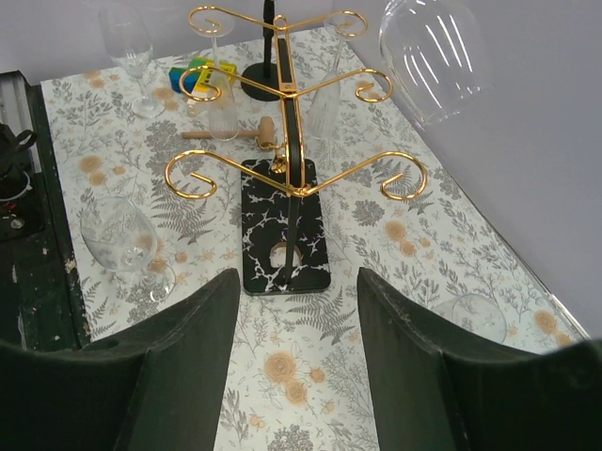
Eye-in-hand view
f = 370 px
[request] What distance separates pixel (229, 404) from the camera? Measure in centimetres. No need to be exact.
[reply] 51 centimetres
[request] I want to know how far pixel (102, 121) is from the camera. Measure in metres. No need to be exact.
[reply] 0.73 metres
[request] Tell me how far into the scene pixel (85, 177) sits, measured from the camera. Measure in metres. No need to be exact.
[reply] 0.66 metres
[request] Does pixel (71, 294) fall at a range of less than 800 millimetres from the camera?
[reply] Yes
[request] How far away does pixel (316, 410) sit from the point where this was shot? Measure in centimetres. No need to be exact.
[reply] 52 centimetres
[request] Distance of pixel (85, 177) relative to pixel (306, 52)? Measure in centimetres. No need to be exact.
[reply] 58 centimetres
